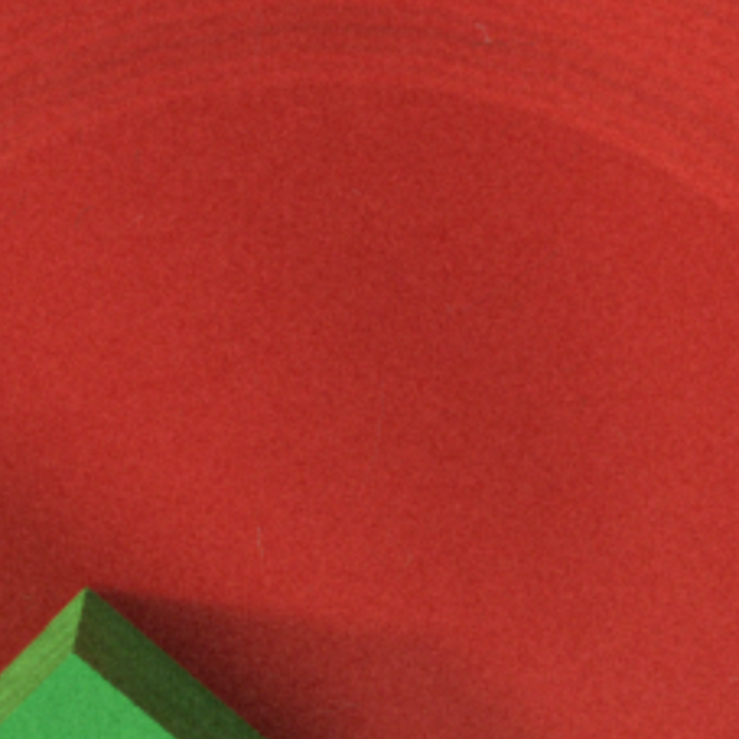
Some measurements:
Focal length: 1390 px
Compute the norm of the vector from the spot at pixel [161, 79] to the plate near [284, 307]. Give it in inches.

1.0 inches

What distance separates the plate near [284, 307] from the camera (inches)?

5.5 inches

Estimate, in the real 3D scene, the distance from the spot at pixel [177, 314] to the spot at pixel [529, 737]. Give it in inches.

2.4 inches

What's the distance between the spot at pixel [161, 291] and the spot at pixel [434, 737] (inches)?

2.3 inches

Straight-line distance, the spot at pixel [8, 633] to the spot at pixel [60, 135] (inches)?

2.1 inches

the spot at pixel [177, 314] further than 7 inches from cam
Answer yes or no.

no

